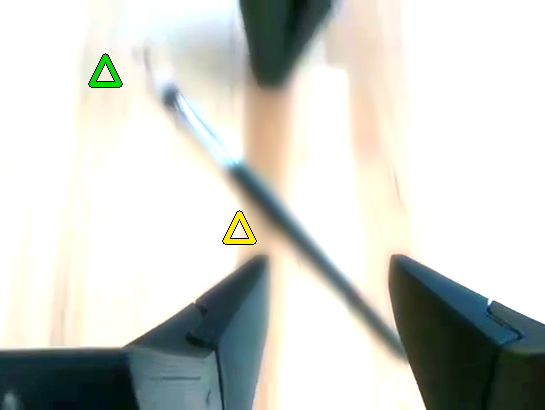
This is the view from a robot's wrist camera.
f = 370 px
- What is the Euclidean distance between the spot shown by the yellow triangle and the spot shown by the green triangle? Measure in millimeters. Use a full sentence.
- The straight-line distance between the spot shown by the yellow triangle and the spot shown by the green triangle is 74 millimetres.
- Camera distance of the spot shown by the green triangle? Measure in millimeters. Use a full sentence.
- The spot shown by the green triangle is at a depth of 136 millimetres.
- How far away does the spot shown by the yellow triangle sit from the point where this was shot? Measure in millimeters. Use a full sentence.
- Along the camera's viewing axis, the spot shown by the yellow triangle is 136 millimetres out.
